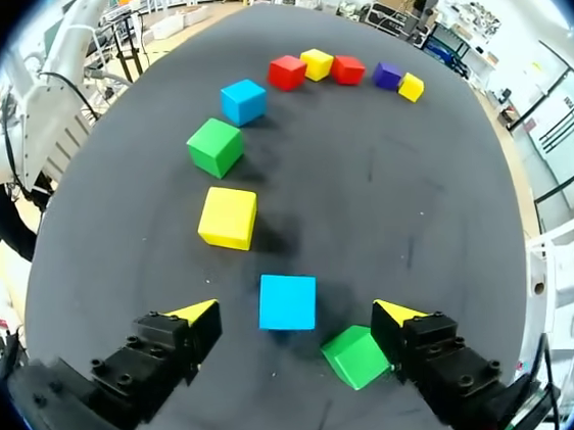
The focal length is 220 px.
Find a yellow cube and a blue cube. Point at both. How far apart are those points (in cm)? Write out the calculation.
Yellow cube: at (230, 208), depth ~ 12.1 cm
Blue cube: at (287, 301), depth ~ 11.1 cm
Offset across the image ~ 6.1 cm
Depth offset = 12.1 - 11.1 = 1.0 cm
Distance = sqrt(offset across the image**2 + depth offset**2) = sqrt(6.1**2 + 1.0**2) = 6.2 cm
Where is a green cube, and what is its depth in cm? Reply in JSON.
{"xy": [217, 143], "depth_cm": 13.4}
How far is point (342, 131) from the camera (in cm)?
19.9
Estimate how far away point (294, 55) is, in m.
0.240
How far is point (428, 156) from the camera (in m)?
0.216
